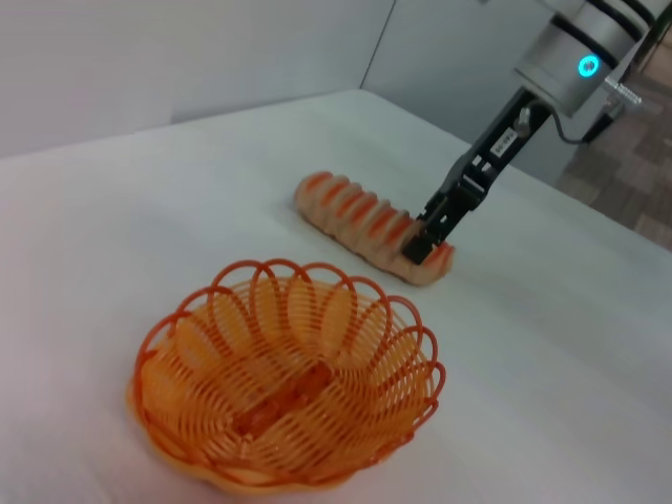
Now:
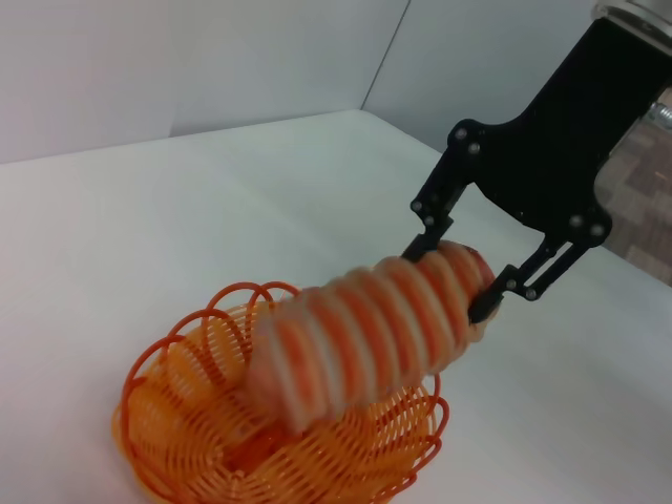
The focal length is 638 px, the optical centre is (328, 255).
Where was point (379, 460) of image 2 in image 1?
[381, 422]
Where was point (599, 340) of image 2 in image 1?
[598, 306]
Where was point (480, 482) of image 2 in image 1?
[479, 441]
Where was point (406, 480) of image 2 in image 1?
[405, 438]
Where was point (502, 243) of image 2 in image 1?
[502, 214]
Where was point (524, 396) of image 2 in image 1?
[523, 360]
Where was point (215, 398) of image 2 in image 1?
[224, 369]
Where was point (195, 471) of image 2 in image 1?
[207, 436]
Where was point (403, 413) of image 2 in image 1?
[403, 378]
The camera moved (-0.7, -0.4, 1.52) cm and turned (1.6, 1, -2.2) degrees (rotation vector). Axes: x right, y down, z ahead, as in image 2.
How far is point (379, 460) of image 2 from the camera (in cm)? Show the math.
Match in image 1: (381, 422)
Lens distortion: small
Corrected for the turn = (381, 422) rotated by (-1.6, -1, 2.2) degrees = (363, 443)
Shift in y = 443 − 460 = -17 px
Pixels from centre = 443 − 255 = 188 px
Depth = (focal length × move down − pixels from centre × move ahead) ÷ shift = (638 × (-0.4) − 188 × 1.52) ÷ (-17) = (-255.2 − 285.76) ÷ (-17) = -540.96 ÷ (-17) = 31.8 cm
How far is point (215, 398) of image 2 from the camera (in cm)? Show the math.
Match in image 1: (224, 369)
Lens distortion: small
Corrected for the turn = (224, 369) rotated by (-1.6, -1, 2.2) degrees = (207, 384)
Shift in y = 384 − 398 = -14 px
Pixels from centre = 384 − 255 = 129 px
Depth = (focal length × move down − pixels from centre × move ahead) ÷ shift = (638 × (-0.4) − 129 × 1.52) ÷ (-14) = (-255.2 − 196.08) ÷ (-14) = -451.28 ÷ (-14) = 32.2 cm
